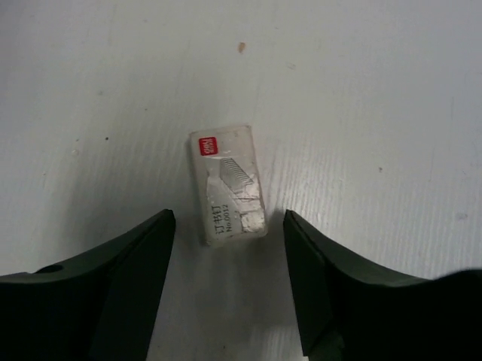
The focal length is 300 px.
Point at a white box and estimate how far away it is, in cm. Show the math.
Location: (223, 150)
Opposite edges: (218, 128), (238, 239)
Apparent size = √((238 − 218)² + (239 − 128)²) = 113 px
Actual size ≈ 5.3 cm
Depth = focal length × actual size / apparent size = 300 × 5.3 / 113 = 14.1 cm
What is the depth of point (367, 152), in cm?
16.1
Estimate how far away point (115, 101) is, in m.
0.156
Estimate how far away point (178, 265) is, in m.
0.150
